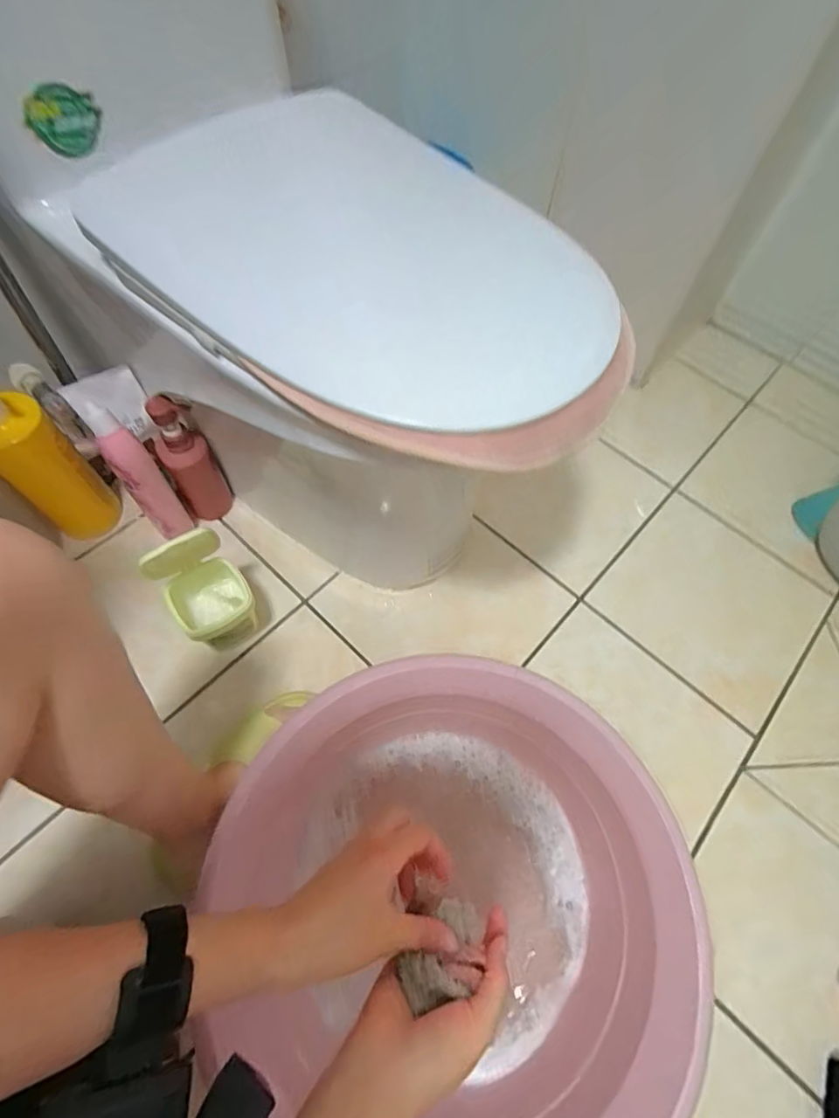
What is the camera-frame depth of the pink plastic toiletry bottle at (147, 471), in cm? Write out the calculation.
Opposite edges: (89, 403), (185, 533)
Actual size parallel to the image plane ≈ 22.3 cm
Size in the image = √((185 − 89)² + (533 − 403)²) = 162 px
Focal length ≈ 500 px
Depth = focal length × actual size / size in the image = 500 × 22.3 / 162 = 68.8 cm
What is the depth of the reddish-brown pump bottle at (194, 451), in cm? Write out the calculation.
Opposite edges: (150, 397), (223, 518)
Actual size parallel to the image plane ≈ 20.9 cm
Size in the image = √((223 − 150)² + (518 − 397)²) = 141 px
Depth = focal length × actual size / size in the image = 500 × 20.9 / 141 = 74.1 cm
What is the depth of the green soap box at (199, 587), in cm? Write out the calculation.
Opposite edges: (168, 541), (234, 644)
Actual size parallel to the image plane ≈ 16.3 cm
Size in the image = √((234 − 168)² + (644 − 541)²) = 122 px
Depth = focal length × actual size / size in the image = 500 × 16.3 / 122 = 66.8 cm
